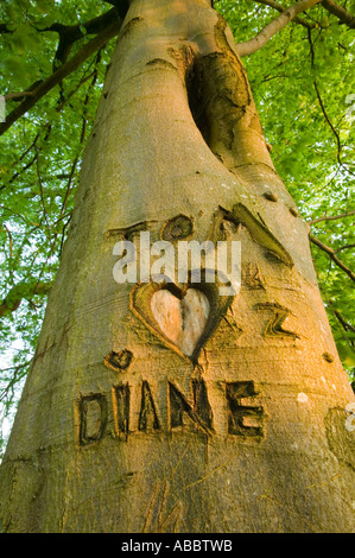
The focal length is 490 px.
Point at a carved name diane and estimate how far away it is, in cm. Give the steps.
Location: (175, 417)
Endpoints: (75, 414), (262, 410)
Span in pixels = √((262 − 75)² + (414 − 410)²) = 187 px
Real span ≈ 28.0 cm
Depth = focal length × real span / span in pixels = 490 × 28.0 / 187 = 73.4 cm
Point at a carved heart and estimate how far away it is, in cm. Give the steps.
Location: (181, 312)
Endpoints: (131, 303), (220, 319)
Span in pixels = √((220 − 131)² + (319 − 303)²) = 90 px
Real span ≈ 15.6 cm
Depth = focal length × real span / span in pixels = 490 × 15.6 / 90 = 84.9 cm
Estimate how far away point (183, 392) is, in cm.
73.2
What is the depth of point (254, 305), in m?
0.842
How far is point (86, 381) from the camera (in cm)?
77.6
